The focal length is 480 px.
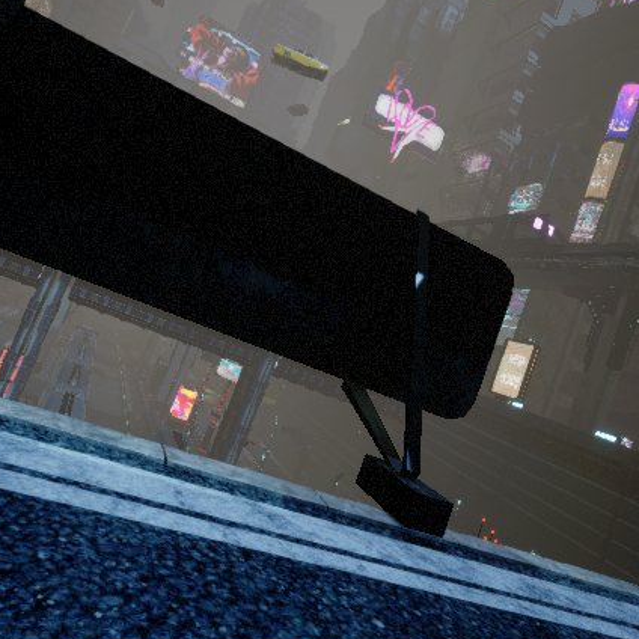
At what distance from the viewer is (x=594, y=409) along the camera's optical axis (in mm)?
31164

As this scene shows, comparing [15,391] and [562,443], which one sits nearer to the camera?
[15,391]

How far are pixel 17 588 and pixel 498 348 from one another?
48555 mm

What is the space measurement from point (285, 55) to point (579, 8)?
58096mm

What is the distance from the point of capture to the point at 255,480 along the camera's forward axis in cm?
352

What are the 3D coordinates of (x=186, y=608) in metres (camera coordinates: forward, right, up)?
(1.84, -0.51, -1.05)

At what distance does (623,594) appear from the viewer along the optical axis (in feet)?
16.7

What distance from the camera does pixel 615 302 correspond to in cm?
3181

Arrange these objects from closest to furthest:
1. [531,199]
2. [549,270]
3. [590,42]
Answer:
[549,270] → [531,199] → [590,42]

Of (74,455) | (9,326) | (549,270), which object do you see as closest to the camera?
(74,455)

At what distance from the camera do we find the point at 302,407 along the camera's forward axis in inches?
2093

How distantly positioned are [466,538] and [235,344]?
26915 mm

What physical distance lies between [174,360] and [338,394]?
24.3 metres

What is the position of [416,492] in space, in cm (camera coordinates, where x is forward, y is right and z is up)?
(401, 71, -131)

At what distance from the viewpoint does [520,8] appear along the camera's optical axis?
72.4m

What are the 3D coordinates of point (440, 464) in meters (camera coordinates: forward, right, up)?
(33.75, 7.59, -9.26)

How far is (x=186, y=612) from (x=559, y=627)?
105 inches

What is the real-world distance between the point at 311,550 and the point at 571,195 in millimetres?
53526

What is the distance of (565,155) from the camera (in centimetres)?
4973

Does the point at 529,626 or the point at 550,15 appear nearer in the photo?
the point at 529,626

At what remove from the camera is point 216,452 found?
31794 millimetres

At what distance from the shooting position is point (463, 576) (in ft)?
11.7

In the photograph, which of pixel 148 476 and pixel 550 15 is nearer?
pixel 148 476
